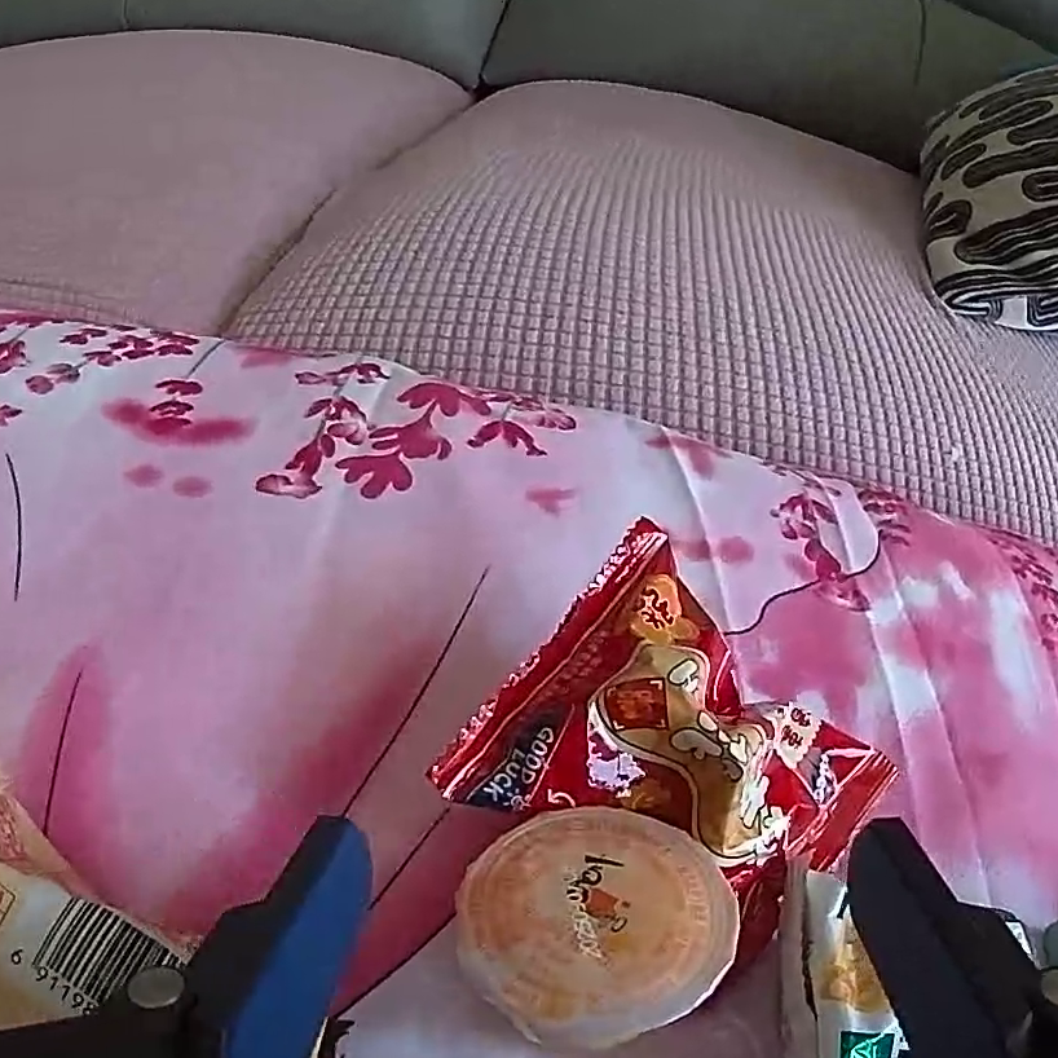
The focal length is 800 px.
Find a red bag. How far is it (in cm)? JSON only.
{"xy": [631, 712], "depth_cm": 14.8}
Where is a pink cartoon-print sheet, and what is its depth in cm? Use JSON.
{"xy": [215, 589], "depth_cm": 18.2}
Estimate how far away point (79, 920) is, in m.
0.095
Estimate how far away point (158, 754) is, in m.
0.152
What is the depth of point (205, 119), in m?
0.420
